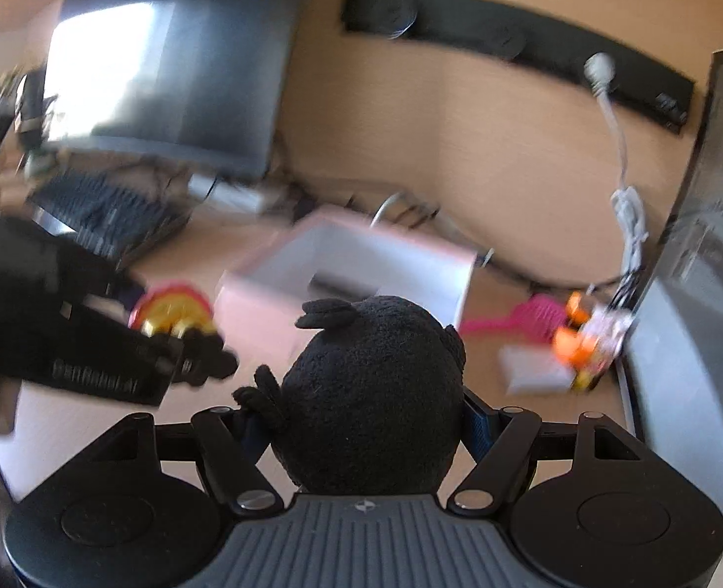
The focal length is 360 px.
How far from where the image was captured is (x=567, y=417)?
1.019ft

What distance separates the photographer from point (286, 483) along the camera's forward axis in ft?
0.74

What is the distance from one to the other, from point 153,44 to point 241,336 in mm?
532

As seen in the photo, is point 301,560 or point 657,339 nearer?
point 301,560

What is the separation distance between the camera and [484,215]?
1.635 feet

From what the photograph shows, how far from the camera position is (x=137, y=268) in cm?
40.2

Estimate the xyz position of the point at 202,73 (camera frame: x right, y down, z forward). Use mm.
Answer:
(-234, -325, 438)

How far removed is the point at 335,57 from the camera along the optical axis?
47.7 centimetres

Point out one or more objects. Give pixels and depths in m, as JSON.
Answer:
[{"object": "black plush toy", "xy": [375, 391], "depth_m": 0.099}, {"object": "box", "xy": [271, 312], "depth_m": 0.289}, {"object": "cupcake", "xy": [172, 312], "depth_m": 0.178}, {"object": "pink brush", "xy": [533, 317], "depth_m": 0.421}]

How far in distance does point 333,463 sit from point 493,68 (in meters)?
0.49

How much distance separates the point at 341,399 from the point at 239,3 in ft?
1.77

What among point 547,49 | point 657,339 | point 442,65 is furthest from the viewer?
point 442,65

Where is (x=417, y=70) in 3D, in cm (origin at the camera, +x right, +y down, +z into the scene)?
(7.6, -31.1, 44.4)

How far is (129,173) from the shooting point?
0.63 metres

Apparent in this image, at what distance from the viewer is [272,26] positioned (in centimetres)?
37.6

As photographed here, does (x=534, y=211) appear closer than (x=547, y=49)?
No

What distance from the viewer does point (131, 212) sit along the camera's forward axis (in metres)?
0.44

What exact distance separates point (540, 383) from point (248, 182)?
53.7 cm
